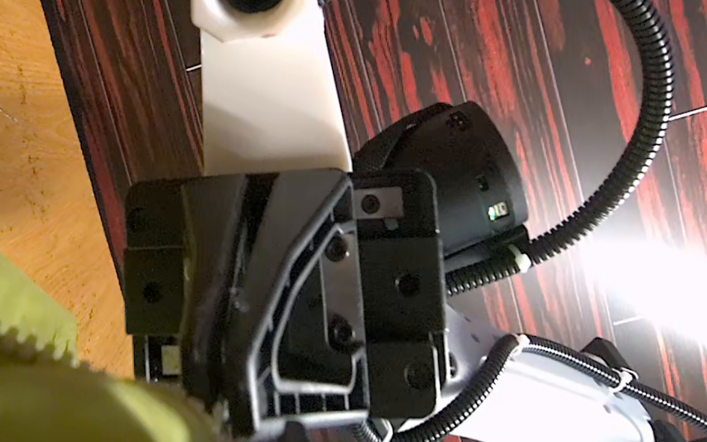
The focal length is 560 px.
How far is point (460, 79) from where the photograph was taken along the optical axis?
2.449ft

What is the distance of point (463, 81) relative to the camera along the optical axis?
747mm

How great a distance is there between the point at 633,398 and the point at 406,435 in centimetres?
21.0

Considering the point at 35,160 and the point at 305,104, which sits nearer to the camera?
the point at 305,104

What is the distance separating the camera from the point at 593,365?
409 millimetres

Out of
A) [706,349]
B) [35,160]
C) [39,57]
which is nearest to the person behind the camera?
[35,160]

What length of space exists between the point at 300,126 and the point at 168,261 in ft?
0.191

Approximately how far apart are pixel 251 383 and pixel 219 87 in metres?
0.099

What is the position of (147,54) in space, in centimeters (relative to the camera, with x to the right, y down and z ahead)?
(-26.6, -20.3, 67.2)

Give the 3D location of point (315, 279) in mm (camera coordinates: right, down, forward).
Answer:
(-11, 14, 152)

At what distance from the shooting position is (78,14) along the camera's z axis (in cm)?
64.7

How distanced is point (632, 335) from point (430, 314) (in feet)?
2.501

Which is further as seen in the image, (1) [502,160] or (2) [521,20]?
(2) [521,20]

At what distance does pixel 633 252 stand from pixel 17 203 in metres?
0.750

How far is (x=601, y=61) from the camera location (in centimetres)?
76.9

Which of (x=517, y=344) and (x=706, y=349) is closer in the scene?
(x=517, y=344)

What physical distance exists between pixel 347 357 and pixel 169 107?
0.609 metres

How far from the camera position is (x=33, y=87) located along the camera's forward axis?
1.720 feet

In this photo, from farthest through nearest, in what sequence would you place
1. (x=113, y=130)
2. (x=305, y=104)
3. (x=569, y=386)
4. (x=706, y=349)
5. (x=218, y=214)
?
(x=706, y=349), (x=113, y=130), (x=569, y=386), (x=305, y=104), (x=218, y=214)

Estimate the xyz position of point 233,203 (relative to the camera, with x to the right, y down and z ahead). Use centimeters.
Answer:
(-3.2, -0.5, 14.7)

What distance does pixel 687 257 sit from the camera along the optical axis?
2.768ft

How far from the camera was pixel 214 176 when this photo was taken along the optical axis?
16.2 cm

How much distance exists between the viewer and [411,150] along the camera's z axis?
0.249 meters
